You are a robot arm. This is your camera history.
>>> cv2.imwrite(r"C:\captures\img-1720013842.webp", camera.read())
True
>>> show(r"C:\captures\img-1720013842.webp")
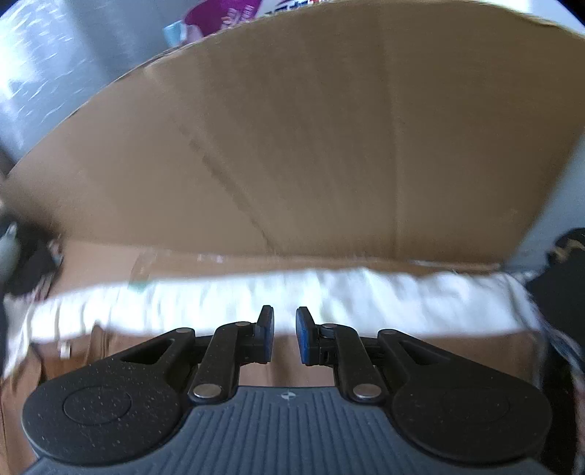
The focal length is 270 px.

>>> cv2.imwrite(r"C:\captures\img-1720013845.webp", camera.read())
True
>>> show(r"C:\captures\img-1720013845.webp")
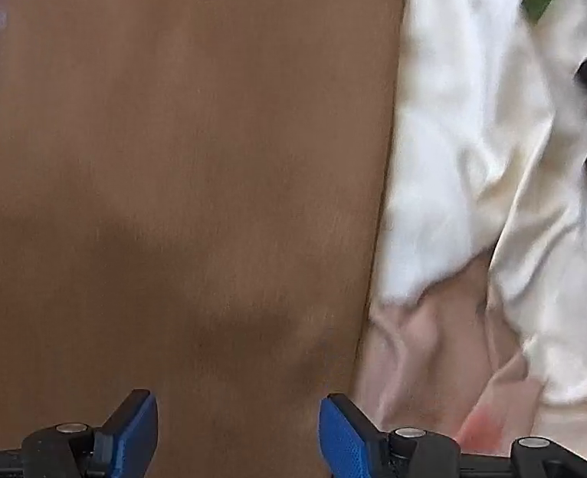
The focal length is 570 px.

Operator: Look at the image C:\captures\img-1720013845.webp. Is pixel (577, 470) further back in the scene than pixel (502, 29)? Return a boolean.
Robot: False
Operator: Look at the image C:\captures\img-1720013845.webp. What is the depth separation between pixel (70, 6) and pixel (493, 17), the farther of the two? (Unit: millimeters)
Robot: 56 mm.
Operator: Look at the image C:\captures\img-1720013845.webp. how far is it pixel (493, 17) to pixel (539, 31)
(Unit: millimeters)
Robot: 39 mm.
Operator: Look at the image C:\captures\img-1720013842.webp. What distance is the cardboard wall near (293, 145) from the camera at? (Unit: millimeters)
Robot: 137 mm.
